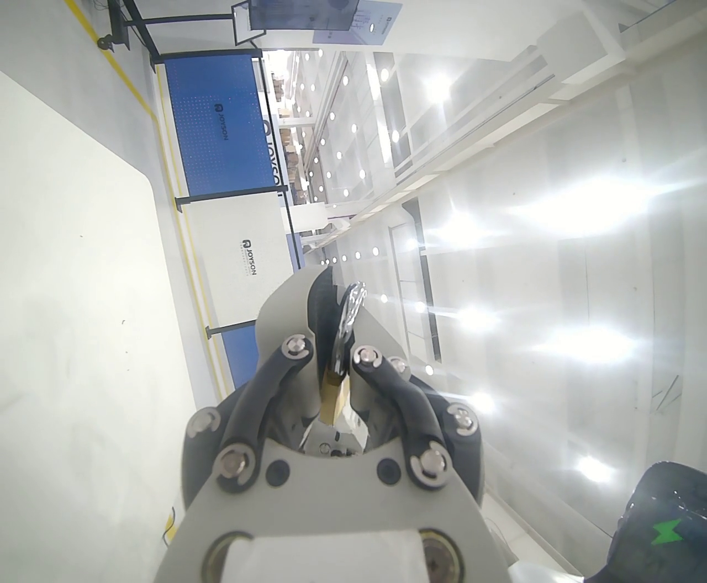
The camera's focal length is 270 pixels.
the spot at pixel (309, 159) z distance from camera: 24.7 ft
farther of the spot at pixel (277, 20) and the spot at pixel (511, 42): the spot at pixel (511, 42)
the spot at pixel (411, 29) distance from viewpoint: 8.3 ft
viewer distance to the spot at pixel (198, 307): 9.4 ft
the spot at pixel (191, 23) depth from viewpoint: 7.3 ft
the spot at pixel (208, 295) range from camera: 9.5 ft
